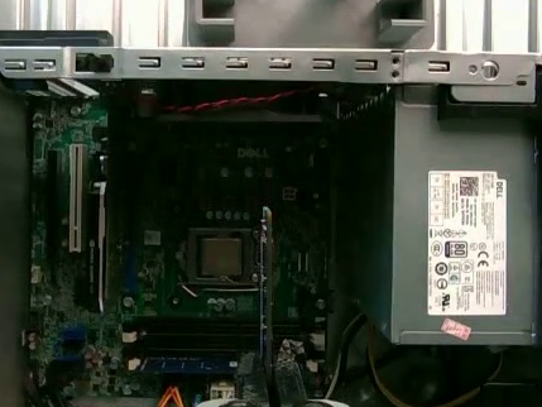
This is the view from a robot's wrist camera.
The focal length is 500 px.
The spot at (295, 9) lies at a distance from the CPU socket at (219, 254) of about 212 mm.
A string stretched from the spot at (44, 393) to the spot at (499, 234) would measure 345 mm.
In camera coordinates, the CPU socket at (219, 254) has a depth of 402 mm.
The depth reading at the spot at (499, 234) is 277 mm.
